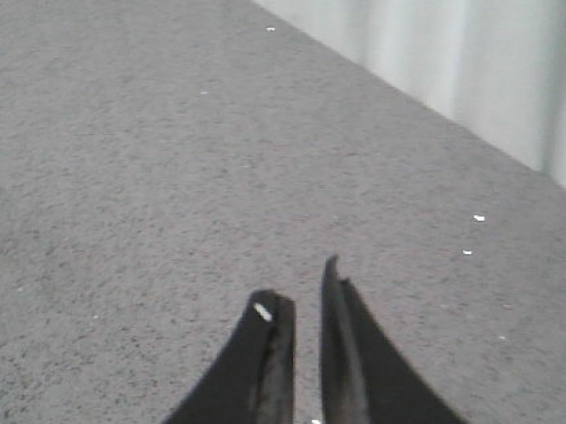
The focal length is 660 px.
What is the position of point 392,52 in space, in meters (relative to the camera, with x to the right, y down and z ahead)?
(0.129, -0.186, 0.758)

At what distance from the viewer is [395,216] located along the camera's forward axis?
649 mm

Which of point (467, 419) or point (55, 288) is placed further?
point (55, 288)

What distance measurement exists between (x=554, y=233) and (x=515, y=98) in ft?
0.46

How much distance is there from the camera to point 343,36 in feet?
2.65

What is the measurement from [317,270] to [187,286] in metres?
0.12

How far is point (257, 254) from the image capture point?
0.61 metres

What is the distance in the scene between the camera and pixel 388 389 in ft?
0.27

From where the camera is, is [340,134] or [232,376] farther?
[340,134]

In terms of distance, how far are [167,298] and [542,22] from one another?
41.7cm

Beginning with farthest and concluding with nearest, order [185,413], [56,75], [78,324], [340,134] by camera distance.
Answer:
[56,75]
[340,134]
[78,324]
[185,413]

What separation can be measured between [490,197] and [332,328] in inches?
23.85

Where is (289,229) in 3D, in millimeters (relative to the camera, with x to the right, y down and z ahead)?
(6, 16, 631)

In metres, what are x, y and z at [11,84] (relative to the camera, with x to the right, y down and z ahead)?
(-0.313, -0.147, 0.760)

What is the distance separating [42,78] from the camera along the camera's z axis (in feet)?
2.54

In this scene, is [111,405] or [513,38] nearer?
[111,405]

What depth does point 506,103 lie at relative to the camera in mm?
675

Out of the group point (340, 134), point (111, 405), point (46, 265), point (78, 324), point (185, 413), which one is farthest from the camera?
point (340, 134)

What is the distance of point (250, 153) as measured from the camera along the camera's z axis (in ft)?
2.30

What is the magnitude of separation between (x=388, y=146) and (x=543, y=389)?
0.29 m

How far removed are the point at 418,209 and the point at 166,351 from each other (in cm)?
27.9

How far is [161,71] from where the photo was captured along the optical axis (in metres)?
0.79

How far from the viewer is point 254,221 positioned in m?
0.64
